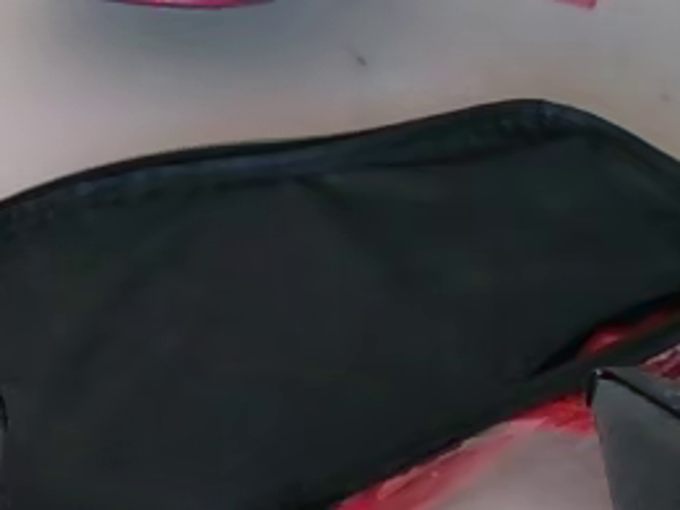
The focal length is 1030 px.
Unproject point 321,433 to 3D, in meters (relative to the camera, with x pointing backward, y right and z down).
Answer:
(-0.279, -0.005, 0.049)

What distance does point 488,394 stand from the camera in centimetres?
29.3

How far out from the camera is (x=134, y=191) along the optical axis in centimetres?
34.6

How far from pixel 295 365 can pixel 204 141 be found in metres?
0.12

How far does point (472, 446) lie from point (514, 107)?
15.0cm

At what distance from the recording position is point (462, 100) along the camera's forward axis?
0.42m

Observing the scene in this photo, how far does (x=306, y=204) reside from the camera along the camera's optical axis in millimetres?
349

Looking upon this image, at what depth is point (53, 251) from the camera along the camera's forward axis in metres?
0.33

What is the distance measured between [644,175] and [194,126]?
162mm

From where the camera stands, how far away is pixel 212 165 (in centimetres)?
35.4

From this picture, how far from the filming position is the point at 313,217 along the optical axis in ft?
1.13

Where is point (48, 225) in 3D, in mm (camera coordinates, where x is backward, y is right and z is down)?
(-333, -95, -10)

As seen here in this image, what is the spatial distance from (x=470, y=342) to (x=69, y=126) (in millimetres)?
182

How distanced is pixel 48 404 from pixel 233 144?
0.12m

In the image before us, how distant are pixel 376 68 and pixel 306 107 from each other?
1.57 inches

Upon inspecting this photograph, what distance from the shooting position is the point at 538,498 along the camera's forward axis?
0.27 meters

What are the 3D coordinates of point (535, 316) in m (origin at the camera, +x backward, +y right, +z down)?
(-0.317, 0.057, 0.019)

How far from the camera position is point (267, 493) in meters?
0.26
